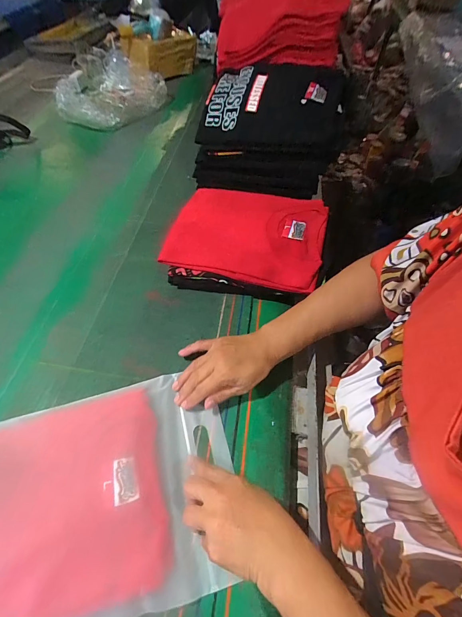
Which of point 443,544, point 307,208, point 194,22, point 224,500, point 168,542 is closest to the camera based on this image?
point 443,544

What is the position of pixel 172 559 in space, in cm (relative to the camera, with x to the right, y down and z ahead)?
(-6.4, 27.1, 31.9)

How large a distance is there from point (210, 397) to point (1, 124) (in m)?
1.004

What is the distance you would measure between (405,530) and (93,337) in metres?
0.457

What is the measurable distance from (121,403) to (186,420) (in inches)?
3.65

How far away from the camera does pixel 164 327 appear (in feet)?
1.622

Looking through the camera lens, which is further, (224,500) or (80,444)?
(80,444)

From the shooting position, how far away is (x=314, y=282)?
48.4 cm

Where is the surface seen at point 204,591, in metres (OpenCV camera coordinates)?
(-0.027, 0.295, 0.309)

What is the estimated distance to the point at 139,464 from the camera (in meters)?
0.360

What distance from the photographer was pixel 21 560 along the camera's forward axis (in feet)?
1.033

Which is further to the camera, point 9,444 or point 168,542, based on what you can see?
point 9,444

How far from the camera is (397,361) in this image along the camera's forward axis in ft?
0.890

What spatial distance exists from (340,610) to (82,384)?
39.1 cm

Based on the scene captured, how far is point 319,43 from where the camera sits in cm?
68.6

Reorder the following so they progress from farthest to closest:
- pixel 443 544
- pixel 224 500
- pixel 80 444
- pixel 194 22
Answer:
pixel 194 22, pixel 80 444, pixel 224 500, pixel 443 544

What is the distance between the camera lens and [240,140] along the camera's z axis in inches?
24.00

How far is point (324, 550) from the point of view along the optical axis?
1.108ft

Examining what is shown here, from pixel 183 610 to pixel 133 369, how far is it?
281mm

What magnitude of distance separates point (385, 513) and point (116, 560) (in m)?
0.278

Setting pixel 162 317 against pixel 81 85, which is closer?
pixel 162 317

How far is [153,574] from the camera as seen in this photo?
1.019 feet

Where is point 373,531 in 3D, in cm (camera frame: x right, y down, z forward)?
(12.7, 19.9, 26.4)
